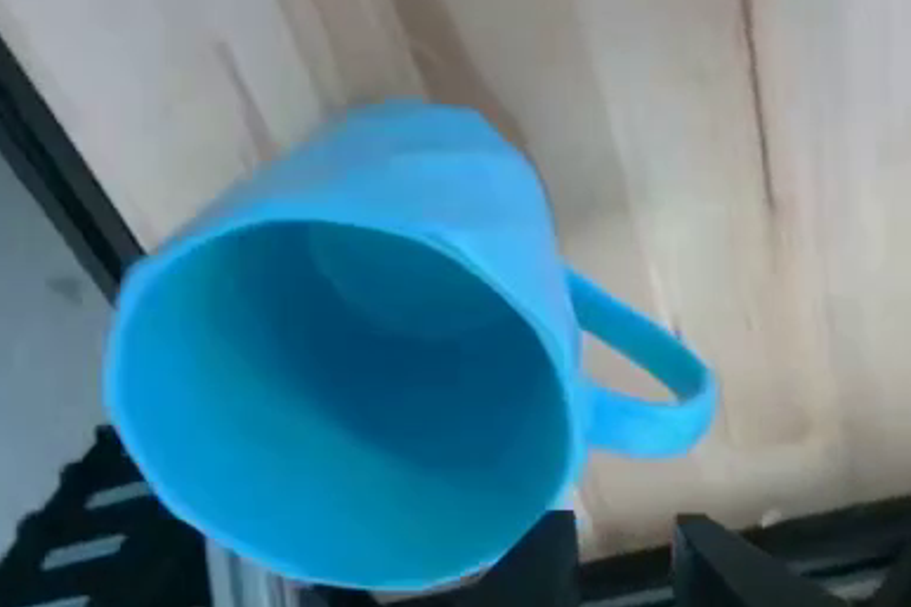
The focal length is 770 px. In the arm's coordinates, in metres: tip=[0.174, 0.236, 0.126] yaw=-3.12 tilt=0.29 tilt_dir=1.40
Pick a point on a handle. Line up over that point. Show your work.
Handle: at (645, 428)
Spot straight below the gripper: (636, 190)
Error right in the picture ~ 0.002 m
Error up in the picture ~ -0.021 m
Picture right, in the arm's axes = (cos(yaw), sin(yaw)) = (cos(-3.12), sin(-3.12)) = (-1.000, -0.022)
Picture up, in the arm's axes = (-sin(yaw), cos(yaw)) = (0.022, -1.000)
Move = error right * picture right + error up * picture up = 0.002 * (-1.000, -0.022) + (-0.021) * (0.022, -1.000) = (-0.002, 0.021) m
Target = tip + move = (0.174, 0.236) + (-0.002, 0.021) = (0.172, 0.257) m
Length of the move = sqrt((-0.002)**2 + 0.021**2) = 0.021 m
Already lined up (within 0.02 m)? 0.021 >= 0.02, so no
